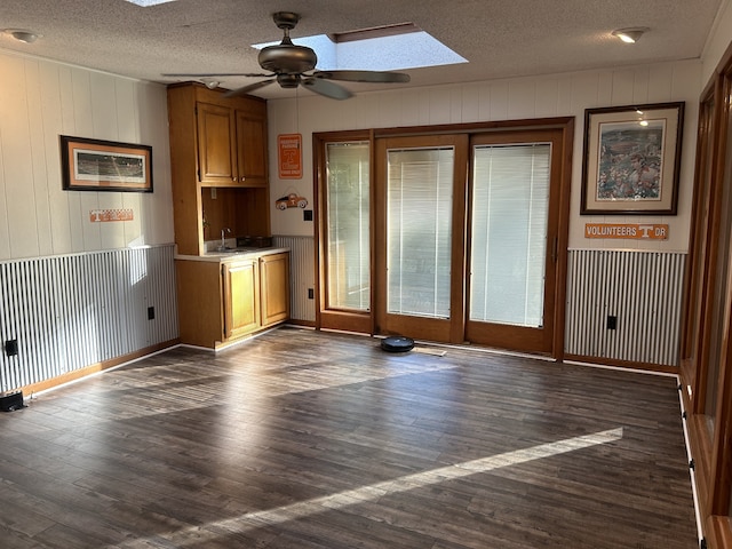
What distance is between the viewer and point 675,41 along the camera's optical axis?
3.53m

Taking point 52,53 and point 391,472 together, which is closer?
point 391,472

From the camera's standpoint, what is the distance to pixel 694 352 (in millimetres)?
3520

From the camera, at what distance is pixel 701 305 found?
3174 millimetres

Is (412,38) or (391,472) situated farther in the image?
(412,38)

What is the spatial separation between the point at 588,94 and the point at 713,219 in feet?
5.79

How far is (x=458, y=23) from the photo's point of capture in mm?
3137

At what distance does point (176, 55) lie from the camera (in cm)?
384

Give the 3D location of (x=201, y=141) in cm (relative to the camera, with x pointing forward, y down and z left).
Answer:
(488, -119, 147)

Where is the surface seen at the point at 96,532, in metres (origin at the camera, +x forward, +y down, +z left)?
(2.34, 1.11, 1.16)

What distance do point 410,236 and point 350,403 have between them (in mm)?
2027

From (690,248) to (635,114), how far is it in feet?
3.62

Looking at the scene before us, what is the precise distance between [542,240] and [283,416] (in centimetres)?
268

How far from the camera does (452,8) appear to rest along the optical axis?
288 cm

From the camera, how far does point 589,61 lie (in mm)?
4055

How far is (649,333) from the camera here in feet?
14.3

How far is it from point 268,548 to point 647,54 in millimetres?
3935

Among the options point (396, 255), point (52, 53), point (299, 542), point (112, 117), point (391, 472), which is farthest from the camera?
point (396, 255)

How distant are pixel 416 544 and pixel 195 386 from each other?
7.92 ft

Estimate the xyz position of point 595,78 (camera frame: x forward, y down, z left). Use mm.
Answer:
(4324, -1554, -1817)

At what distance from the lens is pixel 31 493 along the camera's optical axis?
264 cm

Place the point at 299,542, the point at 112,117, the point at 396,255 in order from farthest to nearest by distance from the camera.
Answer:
the point at 396,255
the point at 112,117
the point at 299,542

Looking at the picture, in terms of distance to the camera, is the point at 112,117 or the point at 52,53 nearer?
the point at 52,53
